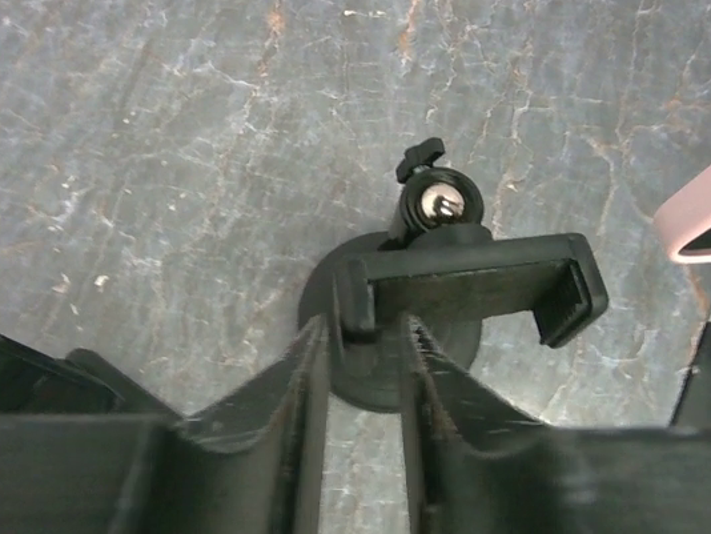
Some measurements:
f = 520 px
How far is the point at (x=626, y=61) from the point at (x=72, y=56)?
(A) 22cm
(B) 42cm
B

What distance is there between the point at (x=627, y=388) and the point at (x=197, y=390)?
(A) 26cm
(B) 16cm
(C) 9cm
A

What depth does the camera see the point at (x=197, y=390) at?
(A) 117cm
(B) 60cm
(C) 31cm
C

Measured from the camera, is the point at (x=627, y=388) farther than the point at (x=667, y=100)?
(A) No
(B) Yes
A

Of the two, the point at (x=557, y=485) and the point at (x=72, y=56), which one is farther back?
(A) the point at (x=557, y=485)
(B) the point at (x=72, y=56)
B

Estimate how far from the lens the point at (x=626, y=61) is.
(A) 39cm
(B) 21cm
A

